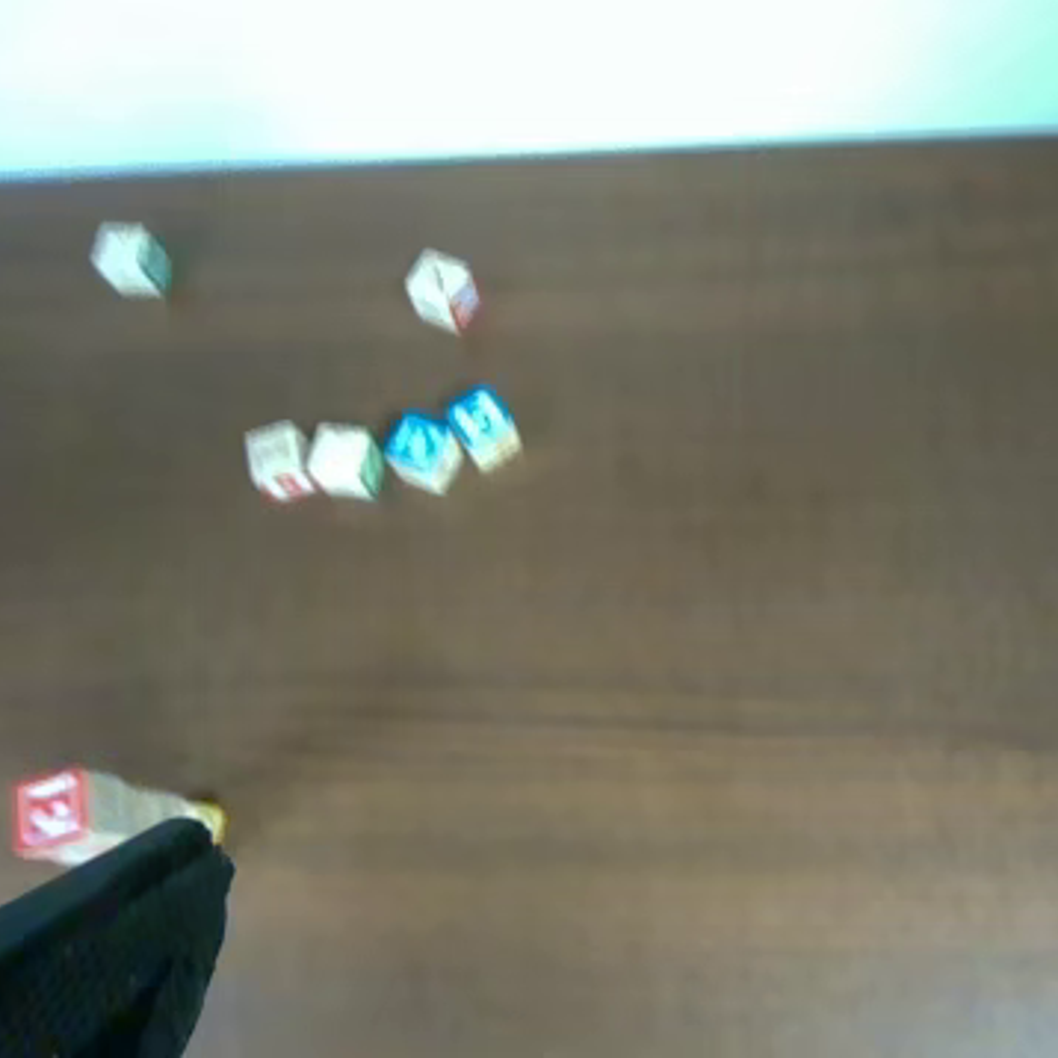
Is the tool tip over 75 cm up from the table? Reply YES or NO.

NO

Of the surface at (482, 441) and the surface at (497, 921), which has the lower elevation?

surface at (497, 921)

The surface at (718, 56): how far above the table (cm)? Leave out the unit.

7.6

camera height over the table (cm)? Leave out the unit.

52.4

